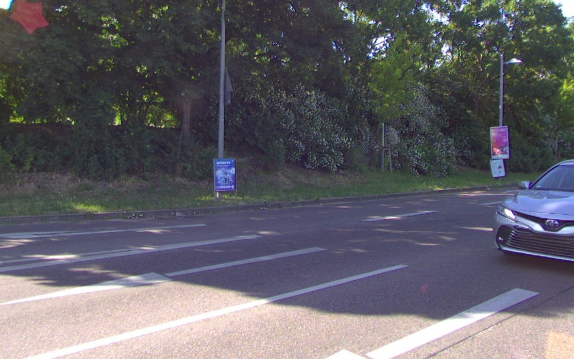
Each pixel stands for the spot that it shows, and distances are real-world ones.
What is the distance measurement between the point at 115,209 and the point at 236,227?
3.16 meters

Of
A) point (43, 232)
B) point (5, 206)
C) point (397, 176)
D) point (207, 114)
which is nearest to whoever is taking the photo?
point (43, 232)

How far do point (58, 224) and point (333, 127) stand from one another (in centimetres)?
1492

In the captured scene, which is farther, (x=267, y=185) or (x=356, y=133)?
(x=356, y=133)

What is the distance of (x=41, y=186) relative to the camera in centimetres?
1254

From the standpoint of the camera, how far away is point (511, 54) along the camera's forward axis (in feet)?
95.7

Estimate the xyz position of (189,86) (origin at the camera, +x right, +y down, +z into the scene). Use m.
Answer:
(-3.04, -2.78, 14.68)

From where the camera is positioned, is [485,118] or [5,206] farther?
[485,118]

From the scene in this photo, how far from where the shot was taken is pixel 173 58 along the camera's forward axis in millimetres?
13787

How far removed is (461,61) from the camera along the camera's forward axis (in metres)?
35.9

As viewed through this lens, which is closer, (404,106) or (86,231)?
(86,231)

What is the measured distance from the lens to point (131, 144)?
14.5 metres

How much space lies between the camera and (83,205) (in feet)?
35.8

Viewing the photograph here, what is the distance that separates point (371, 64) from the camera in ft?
83.6

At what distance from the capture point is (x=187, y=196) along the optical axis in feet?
44.8

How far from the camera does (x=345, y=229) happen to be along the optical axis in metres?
9.83

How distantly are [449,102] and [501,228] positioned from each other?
959 inches

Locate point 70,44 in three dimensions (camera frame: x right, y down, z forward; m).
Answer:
(-5.67, -3.41, 11.96)

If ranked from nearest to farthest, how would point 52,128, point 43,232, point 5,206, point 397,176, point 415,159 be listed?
point 43,232, point 5,206, point 52,128, point 397,176, point 415,159

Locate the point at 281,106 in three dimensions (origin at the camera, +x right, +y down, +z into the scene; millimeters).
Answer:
(-257, -2976, 20413)

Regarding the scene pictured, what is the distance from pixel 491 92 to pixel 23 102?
2951 cm

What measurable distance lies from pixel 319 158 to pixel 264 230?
38.4ft

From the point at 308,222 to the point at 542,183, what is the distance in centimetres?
446
